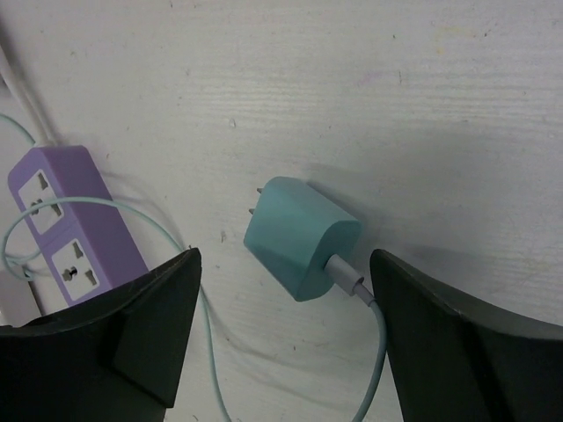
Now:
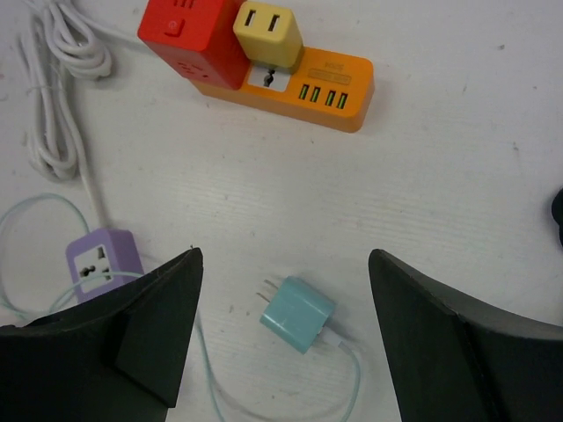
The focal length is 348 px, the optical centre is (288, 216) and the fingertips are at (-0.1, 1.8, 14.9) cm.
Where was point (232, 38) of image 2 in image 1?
out of view
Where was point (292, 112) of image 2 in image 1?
out of view
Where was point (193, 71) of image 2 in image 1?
out of view
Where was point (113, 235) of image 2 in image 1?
[54, 154]
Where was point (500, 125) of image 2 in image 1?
out of view
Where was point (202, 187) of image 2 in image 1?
[154, 64]
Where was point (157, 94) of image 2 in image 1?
out of view
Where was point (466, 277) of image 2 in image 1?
out of view
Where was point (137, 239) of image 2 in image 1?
[94, 155]
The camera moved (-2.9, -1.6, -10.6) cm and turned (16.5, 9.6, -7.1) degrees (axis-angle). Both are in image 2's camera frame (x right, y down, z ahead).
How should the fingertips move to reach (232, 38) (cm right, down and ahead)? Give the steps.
Match in image 1: out of view, so can't triangulate
Depth by eye ≈ 24.6 cm
Right of the camera ≈ -4.0 cm
Down from the camera ≈ -12.8 cm
Offset = (right, down, depth) − fingertips = (-4.0, -12.8, 24.6) − (-0.1, 1.8, 14.9) = (-3.9, -14.6, 9.7) cm
If I closed now, would that point be between the fingertips? no
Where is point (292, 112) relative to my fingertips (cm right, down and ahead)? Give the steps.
Match in image 1: out of view, so can't triangulate
Depth by eye ≈ 28.5 cm
Right of the camera = (x − centre x) × depth / focal length = (292 − 288) × 28.5 / 348 = 0.3 cm
Down from the camera = (y − centre y) × depth / focal length = (112 − 216) × 28.5 / 348 = -8.5 cm
Offset = (right, down, depth) − fingertips = (0.3, -8.5, 28.5) − (-0.1, 1.8, 14.9) = (0.4, -10.3, 13.6) cm
If I closed now, would that point be between the fingertips? no
